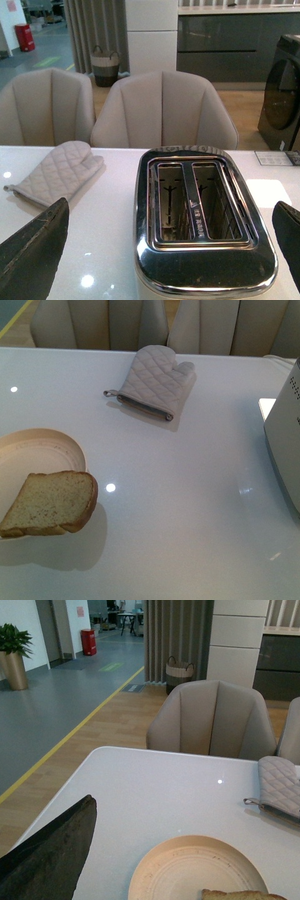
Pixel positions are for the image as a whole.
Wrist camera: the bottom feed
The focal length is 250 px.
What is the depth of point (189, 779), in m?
0.704
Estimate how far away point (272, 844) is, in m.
0.499
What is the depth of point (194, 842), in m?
0.473
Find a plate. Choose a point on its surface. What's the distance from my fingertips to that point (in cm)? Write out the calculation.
Where the fingertips would meet: pixel (195, 805), depth: about 10.2 cm
Plate: pixel (181, 869), depth: about 44.3 cm
Ahead = object depth - fingertip depth = 44.3 - 10.2 = 34.1 cm
Right of the fingertips: about 0.3 cm
Down from the fingertips: about 18.6 cm
Distance = sqrt(ahead^2 + right^2 + down^2) = sqrt(34.1^2 + 0.3^2 + 18.6^2) = 38.8 cm
